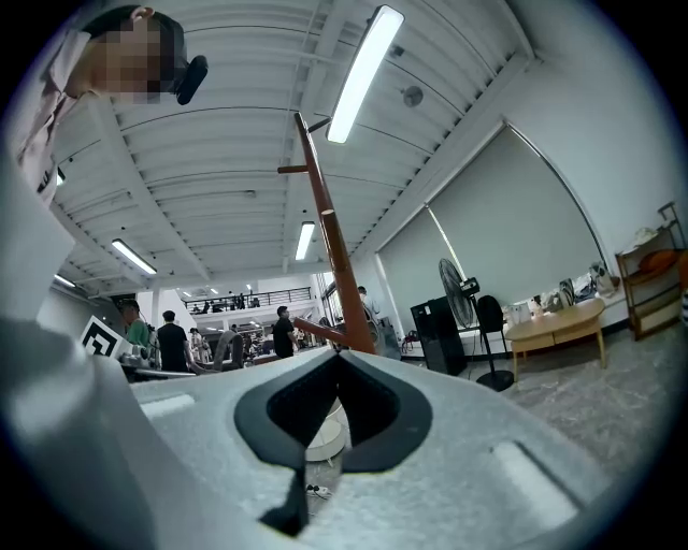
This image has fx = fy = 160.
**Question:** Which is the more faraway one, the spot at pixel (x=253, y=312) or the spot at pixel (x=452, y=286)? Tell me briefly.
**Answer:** Probably the spot at pixel (x=253, y=312).

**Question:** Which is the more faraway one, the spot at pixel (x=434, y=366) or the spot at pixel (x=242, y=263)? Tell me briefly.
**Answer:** Probably the spot at pixel (x=242, y=263).

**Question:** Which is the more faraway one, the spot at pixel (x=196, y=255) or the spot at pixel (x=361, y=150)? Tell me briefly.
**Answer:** Probably the spot at pixel (x=196, y=255).

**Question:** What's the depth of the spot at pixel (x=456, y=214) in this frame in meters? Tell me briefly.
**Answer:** Roughly 2.08 metres.

